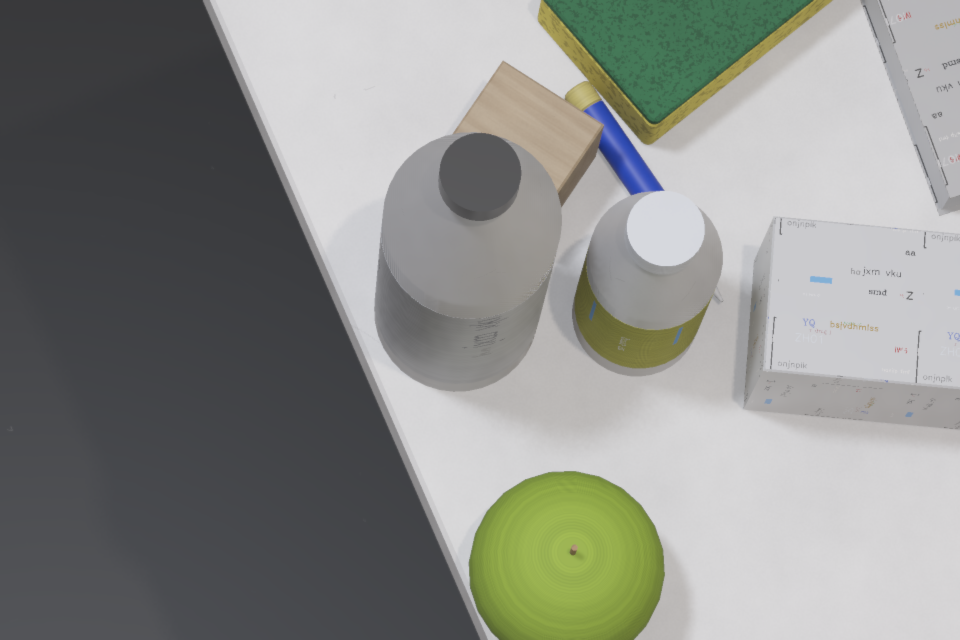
Along the viewing direction, how far away is the bottle near 646,283?
A) 3.17 meters B) 1.58 meters
B
Along the viewing direction, how far away is the point at 432,543?
A) 0.69 meters B) 2.54 meters C) 1.32 meters
B
Along the viewing direction, how far away is the point at 487,89?
A) 3.25 meters B) 0.44 meters C) 1.66 meters D) 0.85 meters
C
Along the viewing direction, how far away is the point at 121,135?
A) 2.59 meters B) 4.52 meters C) 1.48 meters
A
Along the viewing direction, how far away is the point at 465,385?
A) 3.56 meters B) 1.67 meters
B
